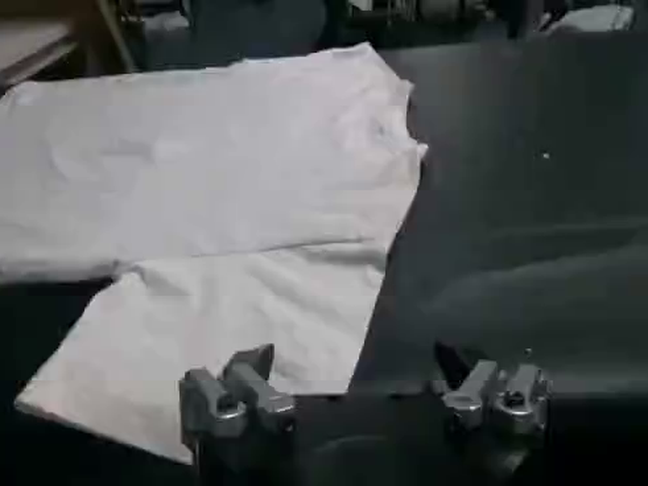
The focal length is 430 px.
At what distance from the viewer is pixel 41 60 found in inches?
41.18

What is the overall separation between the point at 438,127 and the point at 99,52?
117.6cm

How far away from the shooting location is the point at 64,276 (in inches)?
13.47

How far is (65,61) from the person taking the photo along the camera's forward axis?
1.16 metres

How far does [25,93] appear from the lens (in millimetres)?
696

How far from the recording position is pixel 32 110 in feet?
2.08

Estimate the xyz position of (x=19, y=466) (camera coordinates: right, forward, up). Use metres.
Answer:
(-0.161, 0.227, -0.118)

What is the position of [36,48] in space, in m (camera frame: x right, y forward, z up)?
(-0.679, 1.029, 0.459)

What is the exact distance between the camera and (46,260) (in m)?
0.35

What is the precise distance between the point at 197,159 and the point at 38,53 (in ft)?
2.81

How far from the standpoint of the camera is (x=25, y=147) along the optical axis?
1.758 ft

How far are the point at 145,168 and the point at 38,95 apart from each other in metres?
0.36

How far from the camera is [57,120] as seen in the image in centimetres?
59.4

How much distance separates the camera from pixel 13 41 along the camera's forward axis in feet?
3.55

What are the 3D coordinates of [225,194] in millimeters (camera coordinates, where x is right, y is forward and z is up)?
(-93, 410, 45)
